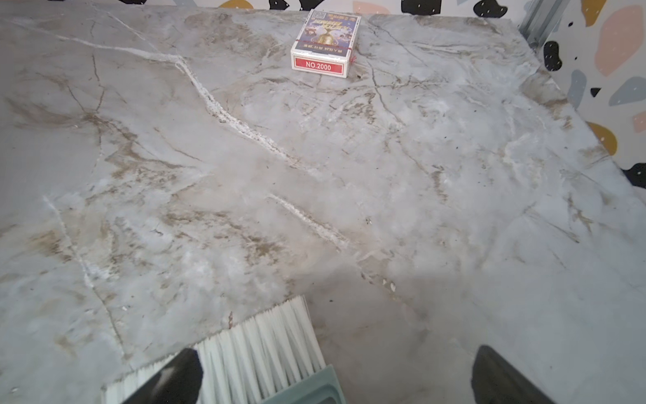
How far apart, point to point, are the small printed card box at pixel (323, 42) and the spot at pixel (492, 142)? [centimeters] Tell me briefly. Around 19 cm.
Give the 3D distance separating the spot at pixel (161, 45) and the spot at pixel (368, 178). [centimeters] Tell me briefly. About 28 cm, straight-line.
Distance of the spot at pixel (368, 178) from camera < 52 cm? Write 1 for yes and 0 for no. 1
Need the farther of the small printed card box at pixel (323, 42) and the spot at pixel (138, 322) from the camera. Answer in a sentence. The more distant is the small printed card box at pixel (323, 42).
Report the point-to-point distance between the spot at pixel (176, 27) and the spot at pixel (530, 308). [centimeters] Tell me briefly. Somewhere around 43 cm.
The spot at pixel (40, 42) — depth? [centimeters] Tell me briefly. Looks like 32 cm.
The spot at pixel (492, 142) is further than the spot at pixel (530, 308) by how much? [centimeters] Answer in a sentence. My estimate is 8 cm.
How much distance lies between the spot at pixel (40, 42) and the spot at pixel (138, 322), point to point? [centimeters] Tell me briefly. About 34 cm, straight-line.
